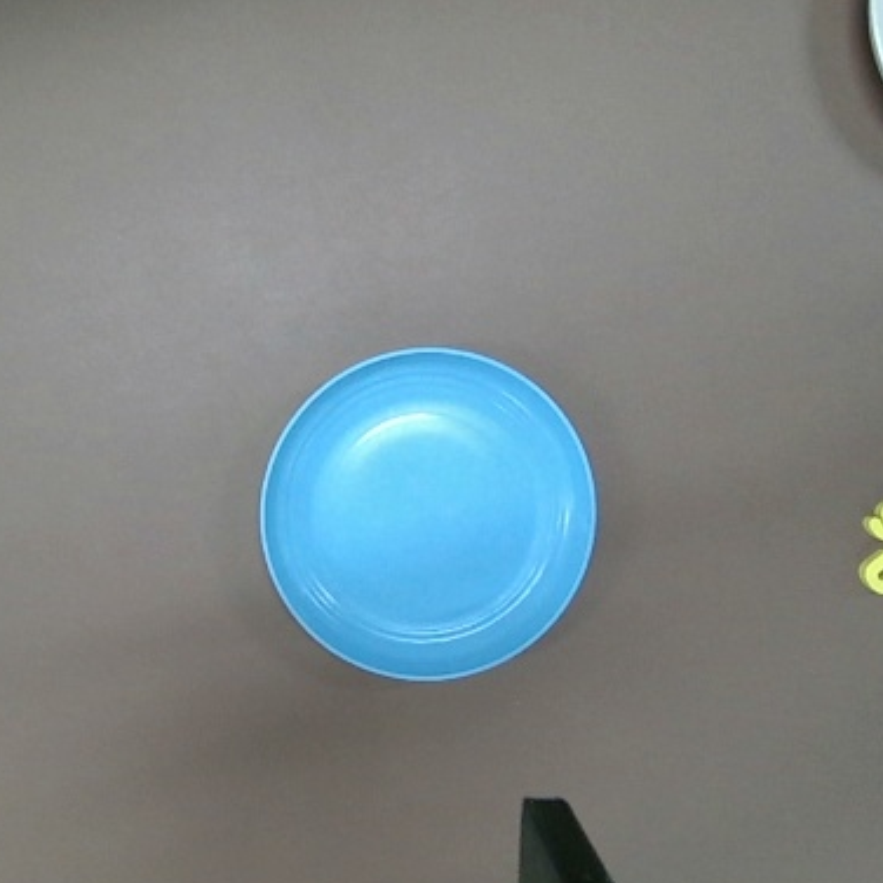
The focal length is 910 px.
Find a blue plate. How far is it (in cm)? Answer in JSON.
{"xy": [428, 510], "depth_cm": 55.1}
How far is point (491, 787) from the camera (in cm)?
57.4
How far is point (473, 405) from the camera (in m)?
0.54
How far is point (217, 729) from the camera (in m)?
0.57
